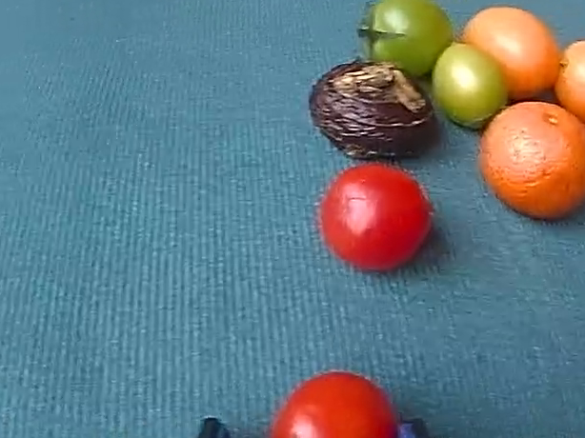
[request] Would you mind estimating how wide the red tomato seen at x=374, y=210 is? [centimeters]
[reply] 2.9
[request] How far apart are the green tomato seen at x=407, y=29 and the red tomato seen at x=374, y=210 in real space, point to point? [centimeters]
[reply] 9.2
